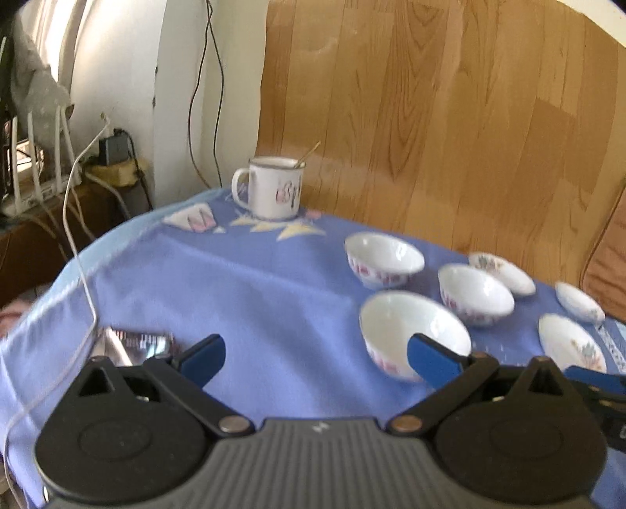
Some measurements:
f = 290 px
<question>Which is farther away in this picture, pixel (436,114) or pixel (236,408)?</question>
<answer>Pixel (436,114)</answer>
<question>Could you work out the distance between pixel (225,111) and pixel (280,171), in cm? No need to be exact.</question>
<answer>27 cm</answer>
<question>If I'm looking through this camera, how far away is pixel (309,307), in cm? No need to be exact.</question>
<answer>27 cm</answer>
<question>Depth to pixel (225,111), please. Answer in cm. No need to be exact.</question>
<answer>53 cm</answer>
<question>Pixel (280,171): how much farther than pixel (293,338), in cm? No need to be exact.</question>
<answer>17 cm</answer>
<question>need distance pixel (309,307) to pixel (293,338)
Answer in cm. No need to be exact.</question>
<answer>4 cm</answer>
